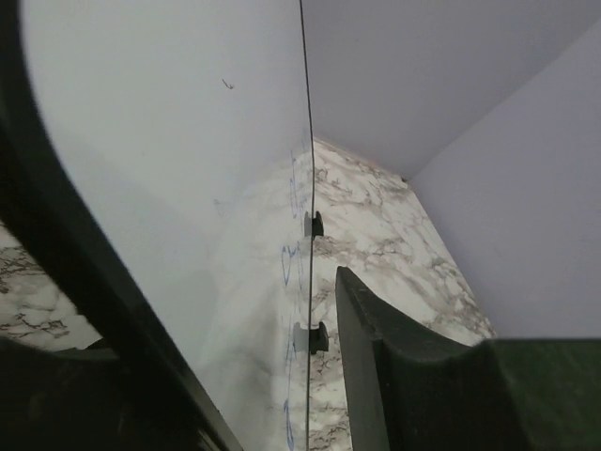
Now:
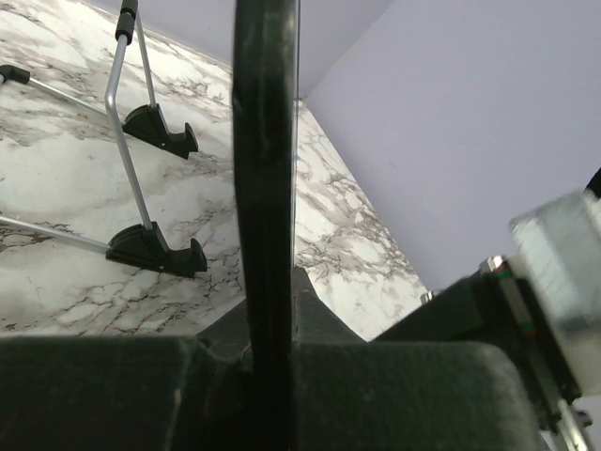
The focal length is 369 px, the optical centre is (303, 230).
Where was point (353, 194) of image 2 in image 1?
[454, 279]
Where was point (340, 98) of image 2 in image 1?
[445, 183]
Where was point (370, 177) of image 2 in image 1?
[472, 263]
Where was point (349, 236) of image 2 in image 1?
[449, 324]
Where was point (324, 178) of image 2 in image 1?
[426, 262]
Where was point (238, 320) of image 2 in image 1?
on the gripper
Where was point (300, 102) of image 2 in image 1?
[405, 184]
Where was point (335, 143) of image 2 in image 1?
[437, 225]
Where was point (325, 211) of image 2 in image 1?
[426, 296]
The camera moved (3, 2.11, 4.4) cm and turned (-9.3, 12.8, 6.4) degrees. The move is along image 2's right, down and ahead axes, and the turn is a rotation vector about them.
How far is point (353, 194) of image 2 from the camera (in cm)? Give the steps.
In image 1: (454, 279)
Lens distortion: small
With the camera's turn undone = (454, 279) rotated by (9.3, -12.8, -6.4) degrees = (365, 206)
Parallax in x = 365 − 353 = 12 px
Pixels from centre = 365 − 303 = 62 px
Depth = (focal length × move right − pixels from centre × move ahead) ÷ parallax = (369 × 3 − 62 × 4.4) ÷ 12 = (1107 − 272.8) ÷ 12 = 834.2 ÷ 12 = 69.5 cm
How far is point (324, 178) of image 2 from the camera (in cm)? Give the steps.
In image 1: (426, 262)
Lens distortion: small
With the camera's turn undone = (426, 262) rotated by (9.3, -12.8, -6.4) degrees = (339, 193)
Parallax in x = 339 − 324 = 15 px
Pixels from centre = 339 − 303 = 36 px
Depth = (focal length × move right − pixels from centre × move ahead) ÷ parallax = (369 × 3 − 36 × 4.4) ÷ 15 = (1107 − 158.4) ÷ 15 = 948.6 ÷ 15 = 63.2 cm
